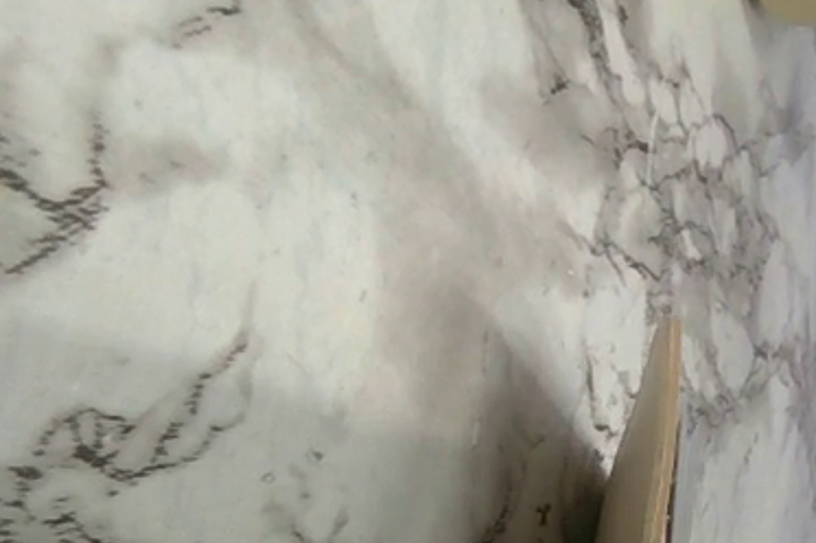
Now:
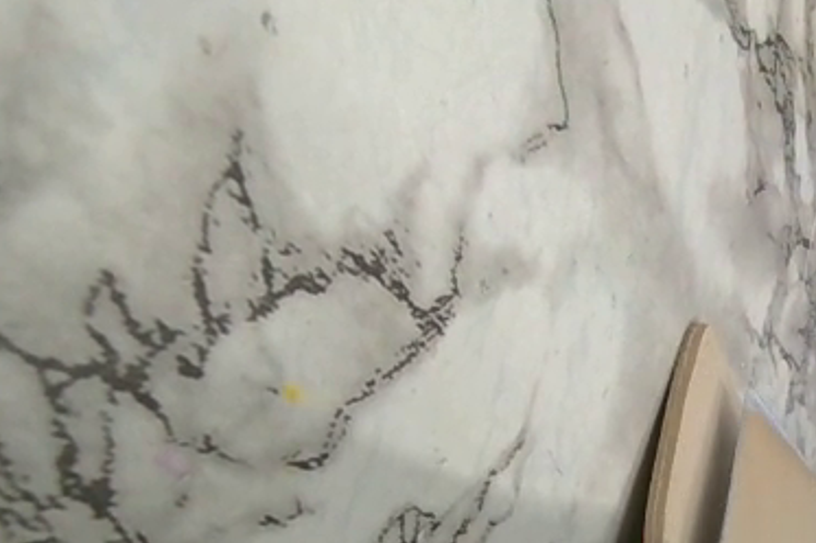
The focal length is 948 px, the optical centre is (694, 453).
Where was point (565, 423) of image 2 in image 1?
[305, 327]
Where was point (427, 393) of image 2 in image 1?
[83, 290]
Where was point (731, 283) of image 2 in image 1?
[535, 186]
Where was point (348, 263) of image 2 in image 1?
out of view
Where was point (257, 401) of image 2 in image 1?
out of view
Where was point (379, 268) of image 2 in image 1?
out of view
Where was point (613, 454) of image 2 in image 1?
[389, 361]
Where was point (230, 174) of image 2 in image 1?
out of view
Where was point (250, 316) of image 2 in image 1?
out of view
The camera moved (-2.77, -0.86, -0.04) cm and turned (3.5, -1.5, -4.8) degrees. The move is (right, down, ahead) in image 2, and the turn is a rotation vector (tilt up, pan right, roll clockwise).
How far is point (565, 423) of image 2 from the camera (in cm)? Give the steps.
In image 1: (305, 327)
Lens distortion: small
With the camera's turn undone = (305, 327) rotated by (-3.5, 1.5, 4.8) degrees = (346, 356)
Shift in x = 346 - 565 = -219 px
Pixels from centre = 346 - 694 = -348 px
Depth = (focal length · move right - pixels from centre · move ahead) / shift = (948 · (-2.77) - (-348) · (-0.04)) / (-219) = (-2625.96 - 13.92) / (-219) = -2639.88 / (-219) = 12.1 cm
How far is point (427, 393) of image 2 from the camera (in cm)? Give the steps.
In image 1: (83, 290)
Lens distortion: small
With the camera's turn undone = (83, 290) rotated by (-3.5, 1.5, 4.8) degrees = (136, 303)
Shift in x = 136 - 427 = -291 px
Pixels from centre = 136 - 694 = -558 px
Depth = (focal length · move right - pixels from centre · move ahead) / shift = (948 · (-2.77) - (-558) · (-0.04)) / (-291) = (-2625.96 - 22.32) / (-291) = -2648.28 / (-291) = 9.1 cm
